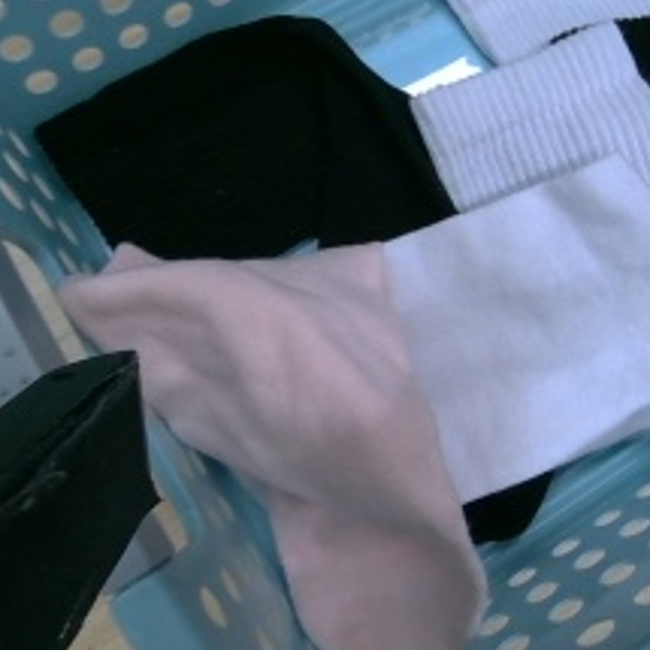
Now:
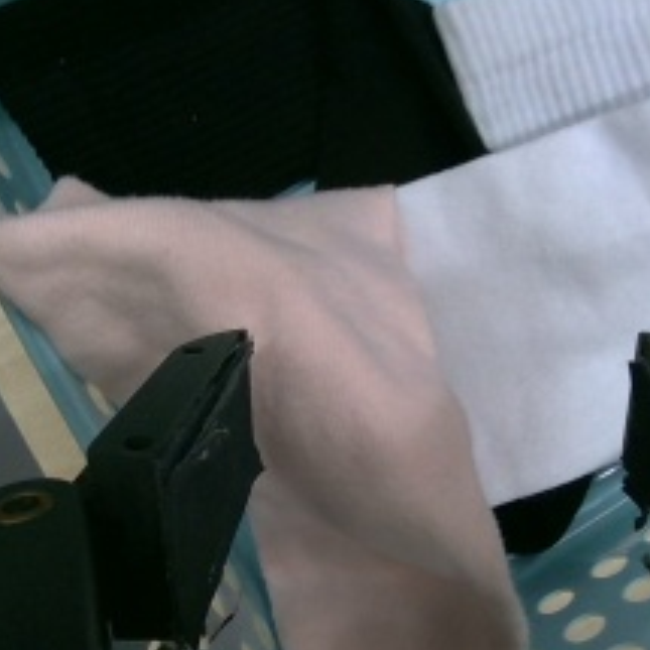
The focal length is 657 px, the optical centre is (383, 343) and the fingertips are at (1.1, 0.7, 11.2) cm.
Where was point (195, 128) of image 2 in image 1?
[219, 200]
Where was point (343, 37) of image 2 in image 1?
[338, 125]
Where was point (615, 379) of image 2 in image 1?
[567, 393]
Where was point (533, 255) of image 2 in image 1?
[495, 294]
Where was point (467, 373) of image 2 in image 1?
[445, 390]
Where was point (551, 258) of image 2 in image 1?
[510, 296]
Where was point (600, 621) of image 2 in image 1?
[553, 586]
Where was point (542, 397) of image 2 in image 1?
[507, 409]
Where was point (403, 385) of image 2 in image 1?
[386, 394]
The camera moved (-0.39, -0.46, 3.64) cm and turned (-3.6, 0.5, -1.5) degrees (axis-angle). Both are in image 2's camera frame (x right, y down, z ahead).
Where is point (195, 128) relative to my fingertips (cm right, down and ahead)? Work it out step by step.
Match in image 1: (219, 200)
Lens distortion: small
Without the rotation = (219, 200) rotated by (3.6, -0.5, 1.5) degrees = (215, 151)
Disparity in y = 151 - 128 = 23 px
Pixels from centre = 151 - 343 = -192 px
Depth = (focal length * move down - pixels from centre * move ahead) / disparity = (657 * (-0.46) - (-192) * 3.64) / 23 = (-302.22 - (-698.88)) / 23 = 396.66 / 23 = 17.2 cm
Right of the camera = (x - centre x) * depth / focal length = (195 - 383) * 17.2 / 657 = -4.9 cm
Down from the camera = (y - centre y) * depth / focal length = (128 - 343) * 17.2 / 657 = -5.6 cm
From the fingertips = (right, down, depth) - fingertips = (-4.9, -5.6, 17.2) - (1.1, 0.7, 11.2) = (-6.0, -6.3, 6.0) cm
Between the fingers? no
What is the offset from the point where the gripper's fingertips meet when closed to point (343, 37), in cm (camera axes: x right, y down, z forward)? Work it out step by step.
Match in image 1: (338, 125)
Lens distortion: small
Without the rotation = (338, 125) rotated by (3.6, -0.5, 1.5) degrees = (338, 77)
Disparity in y = 77 - 37 = 40 px
Pixels from centre = 77 - 343 = -266 px
Depth = (focal length * move down - pixels from centre * move ahead) / disparity = (657 * (-0.46) - (-266) * 3.64) / 40 = (-302.22 - (-968.24)) / 40 = 666.02 / 40 = 16.7 cm
Right of the camera = (x - centre x) * depth / focal length = (343 - 383) * 16.7 / 657 = -1.0 cm
Down from the camera = (y - centre y) * depth / focal length = (37 - 343) * 16.7 / 657 = -7.8 cm
From the fingertips = (right, down, depth) - fingertips = (-1.0, -7.8, 16.7) - (1.1, 0.7, 11.2) = (-2.1, -8.5, 5.5) cm
Between the fingers? no
